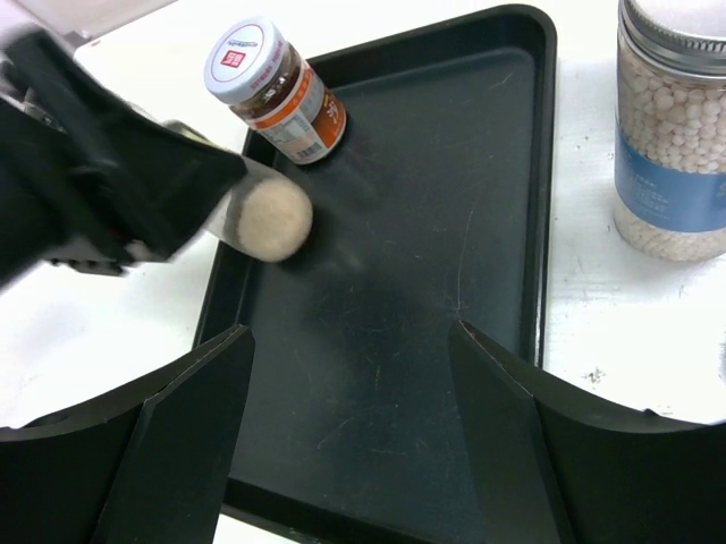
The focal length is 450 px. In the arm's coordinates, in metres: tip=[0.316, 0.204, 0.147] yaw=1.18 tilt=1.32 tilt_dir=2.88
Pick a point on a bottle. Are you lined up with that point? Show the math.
Bottle: pixel (672, 42)
Where the gripper would land, going straight down: (464, 388)
Offset right in the picture ≈ 0.104 m
Offset up in the picture ≈ 0.054 m
Picture right, in the arm's axes = (cos(yaw), sin(yaw)) = (cos(1.18), sin(1.18)) = (0.381, 0.925)
Picture up, in the arm's axes = (-sin(yaw), cos(yaw)) = (-0.925, 0.381)
Move = offset right × picture right + offset up × picture up = 0.104 × (0.381, 0.925) + 0.054 × (-0.925, 0.381) = (-0.010, 0.117) m
New position = tip + move = (0.316, 0.204) + (-0.010, 0.117) = (0.306, 0.321) m
Distance to move = √((-0.010)² + 0.117²) = 0.117 m
Lined up (within 0.02 m)? 0.117 ≥ 0.02, so no
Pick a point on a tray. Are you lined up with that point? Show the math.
Tray: pixel (429, 197)
Where the gripper would land, going straight down: (464, 388)
Offset right in the picture ≈ -0.008 m
Offset up in the picture ≈ 0.125 m
Picture right, in the arm's axes = (cos(yaw), sin(yaw)) = (cos(1.18), sin(1.18)) = (0.381, 0.925)
Picture up, in the arm's axes = (-sin(yaw), cos(yaw)) = (-0.925, 0.381)
Move = offset right × picture right + offset up × picture up = -0.008 × (0.381, 0.925) + 0.125 × (-0.925, 0.381) = (-0.119, 0.040) m
New position = tip + move = (0.316, 0.204) + (-0.119, 0.040) = (0.197, 0.244) m
Distance to move = √((-0.119)² + 0.040²) = 0.126 m
Lined up (within 0.02 m)? 0.126 ≥ 0.02, so no
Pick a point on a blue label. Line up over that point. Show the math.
Blue label: pixel (676, 201)
Where the gripper would land, going straight down: (464, 388)
Offset right in the picture ≈ 0.110 m
Offset up in the picture ≈ 0.048 m
Picture right, in the arm's axes = (cos(yaw), sin(yaw)) = (cos(1.18), sin(1.18)) = (0.381, 0.925)
Picture up, in the arm's axes = (-sin(yaw), cos(yaw)) = (-0.925, 0.381)
Move = offset right × picture right + offset up × picture up = 0.110 × (0.381, 0.925) + 0.048 × (-0.925, 0.381) = (-0.002, 0.120) m
New position = tip + move = (0.316, 0.204) + (-0.002, 0.120) = (0.314, 0.324) m
Distance to move = √((-0.002)² + 0.120²) = 0.120 m
Lined up before moving (within 0.02 m)? 0.120 ≥ 0.02, so no
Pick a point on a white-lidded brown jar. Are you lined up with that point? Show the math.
White-lidded brown jar: pixel (255, 73)
Where the gripper would land, going straight down: (464, 388)
Offset right in the picture ≈ -0.080 m
Offset up in the picture ≈ 0.184 m
Picture right, in the arm's axes = (cos(yaw), sin(yaw)) = (cos(1.18), sin(1.18)) = (0.381, 0.925)
Picture up, in the arm's axes = (-sin(yaw), cos(yaw)) = (-0.925, 0.381)
Move = offset right × picture right + offset up × picture up = -0.080 × (0.381, 0.925) + 0.184 × (-0.925, 0.381) = (-0.201, -0.004) m
New position = tip + move = (0.316, 0.204) + (-0.201, -0.004) = (0.115, 0.200) m
Distance to move = √((-0.201)² + (-0.004)²) = 0.201 m
Lined up (within 0.02 m)? 0.201 ≥ 0.02, so no
